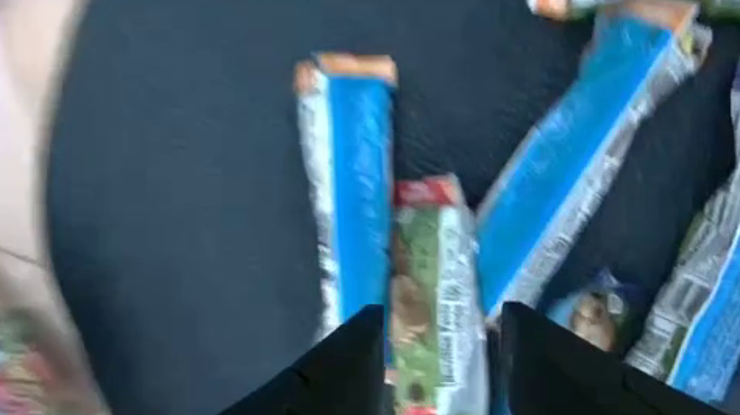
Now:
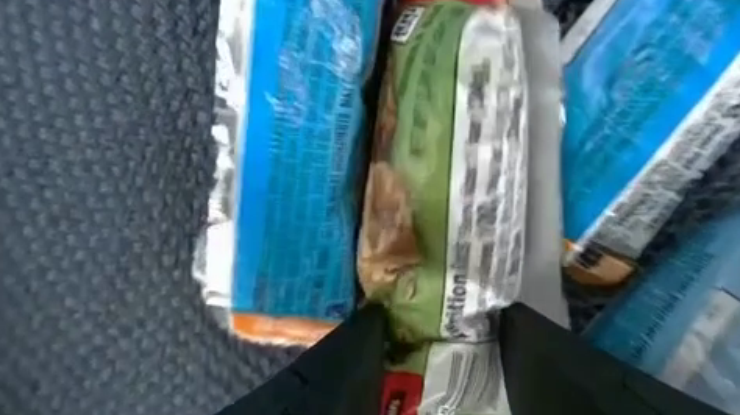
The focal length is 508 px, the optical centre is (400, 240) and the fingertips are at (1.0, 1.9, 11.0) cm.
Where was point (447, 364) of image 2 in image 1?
[446, 398]
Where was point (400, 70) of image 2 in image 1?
[405, 233]
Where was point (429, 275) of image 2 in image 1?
[430, 335]
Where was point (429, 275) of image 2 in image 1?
[430, 335]
